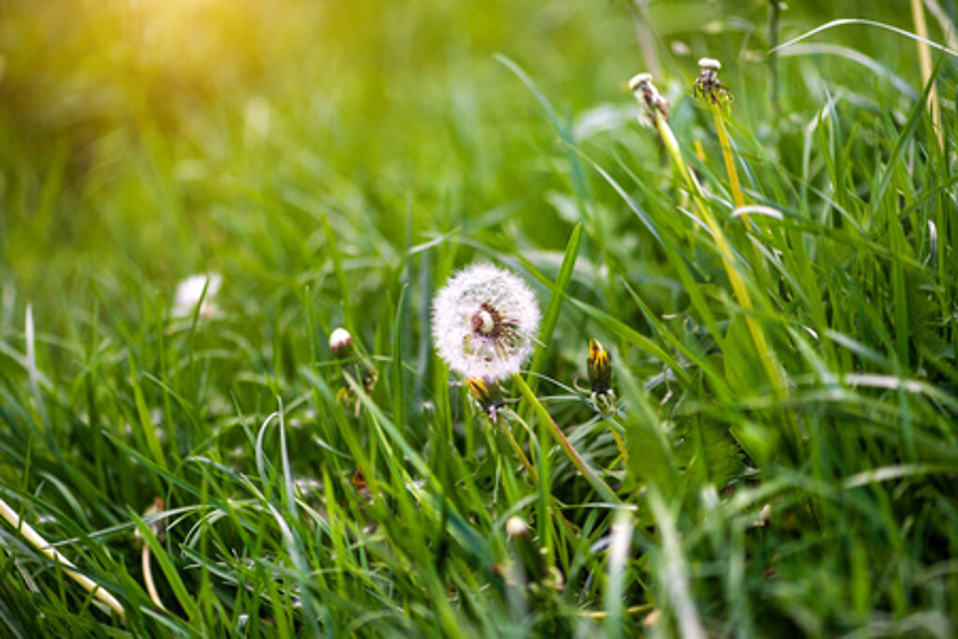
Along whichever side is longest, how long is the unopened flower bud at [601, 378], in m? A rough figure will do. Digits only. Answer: 0.03
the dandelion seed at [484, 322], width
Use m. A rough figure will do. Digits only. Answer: 0.04
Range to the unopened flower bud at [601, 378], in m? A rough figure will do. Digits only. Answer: 0.41
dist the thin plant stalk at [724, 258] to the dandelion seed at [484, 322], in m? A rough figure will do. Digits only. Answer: 0.09
